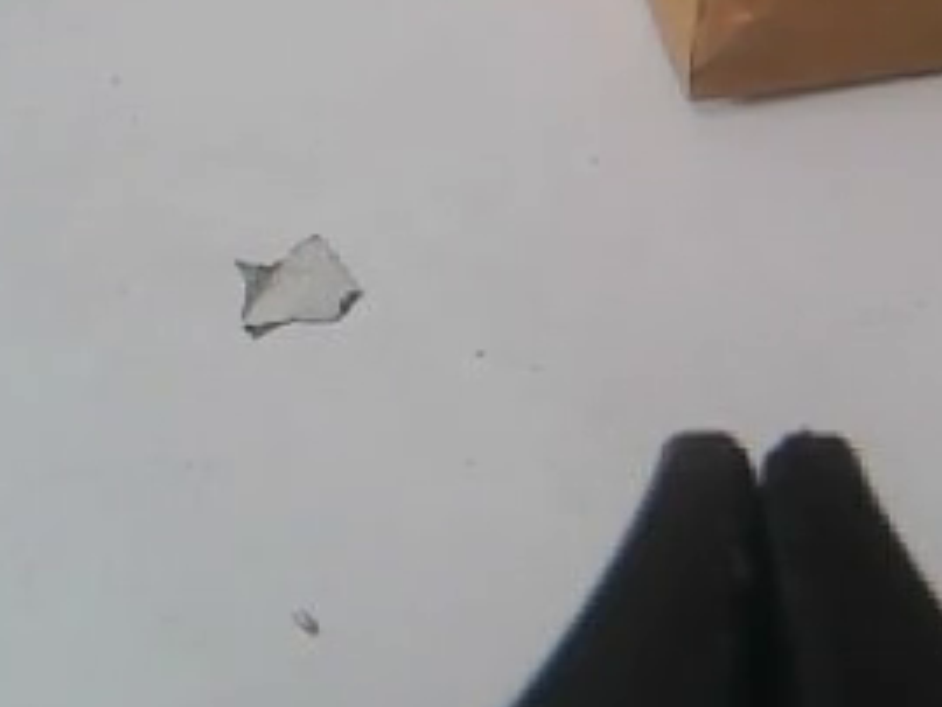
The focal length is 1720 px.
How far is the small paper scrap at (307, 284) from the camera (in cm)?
29.7
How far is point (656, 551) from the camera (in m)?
0.097
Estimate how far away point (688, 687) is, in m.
0.084
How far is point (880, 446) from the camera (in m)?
0.283
